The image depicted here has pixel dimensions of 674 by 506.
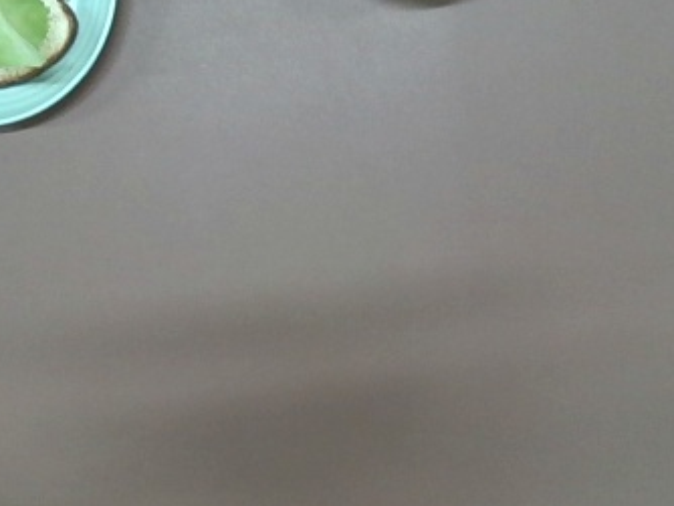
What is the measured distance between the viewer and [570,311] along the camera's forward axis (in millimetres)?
584

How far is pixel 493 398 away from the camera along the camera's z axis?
0.591 m

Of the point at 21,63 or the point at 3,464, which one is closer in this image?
the point at 21,63

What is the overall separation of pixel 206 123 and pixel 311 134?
0.074 m

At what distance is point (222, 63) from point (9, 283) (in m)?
0.223

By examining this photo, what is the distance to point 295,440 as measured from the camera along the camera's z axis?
588 millimetres

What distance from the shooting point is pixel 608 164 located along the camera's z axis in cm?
56.9

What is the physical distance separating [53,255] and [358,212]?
22.3 cm

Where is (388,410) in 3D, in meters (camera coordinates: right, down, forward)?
(0.038, 0.118, 0.589)

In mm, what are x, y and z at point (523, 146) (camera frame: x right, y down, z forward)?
(132, -76, 564)

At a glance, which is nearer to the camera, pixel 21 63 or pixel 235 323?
pixel 21 63

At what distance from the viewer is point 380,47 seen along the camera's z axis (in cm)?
54.9

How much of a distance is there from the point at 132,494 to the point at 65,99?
29.9 cm

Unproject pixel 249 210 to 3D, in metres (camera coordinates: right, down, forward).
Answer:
(-0.064, -0.030, 0.561)

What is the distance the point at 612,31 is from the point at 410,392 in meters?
0.295

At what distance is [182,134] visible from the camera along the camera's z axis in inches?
21.67

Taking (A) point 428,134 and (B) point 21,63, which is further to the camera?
(A) point 428,134

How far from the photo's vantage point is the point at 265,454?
1.933 feet

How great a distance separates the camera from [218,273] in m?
0.567

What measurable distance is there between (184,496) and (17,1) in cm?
37.5

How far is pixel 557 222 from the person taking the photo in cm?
57.4
